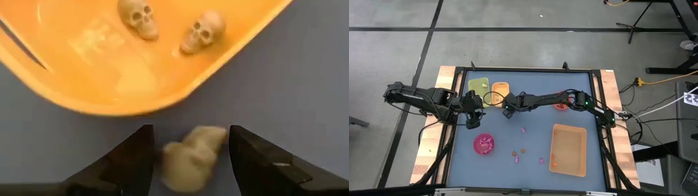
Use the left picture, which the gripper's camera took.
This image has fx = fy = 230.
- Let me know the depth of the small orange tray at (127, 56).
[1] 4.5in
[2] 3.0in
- [1]
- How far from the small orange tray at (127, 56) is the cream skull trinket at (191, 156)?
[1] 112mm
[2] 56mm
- [2]
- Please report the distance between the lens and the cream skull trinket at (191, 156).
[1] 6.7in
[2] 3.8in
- [2]
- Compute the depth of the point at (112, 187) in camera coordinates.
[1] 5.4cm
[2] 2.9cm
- [1]
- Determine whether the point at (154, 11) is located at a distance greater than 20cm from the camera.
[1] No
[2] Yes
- [1]
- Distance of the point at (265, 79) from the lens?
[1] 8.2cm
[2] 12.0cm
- [2]
